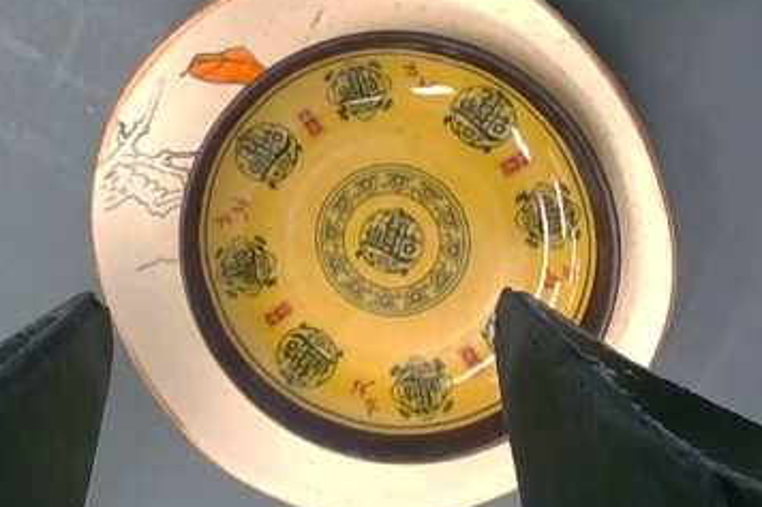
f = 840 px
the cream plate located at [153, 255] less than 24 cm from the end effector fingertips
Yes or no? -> Yes
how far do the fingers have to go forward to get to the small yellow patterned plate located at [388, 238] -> 10.2 cm
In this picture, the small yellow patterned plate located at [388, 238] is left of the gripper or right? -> Right
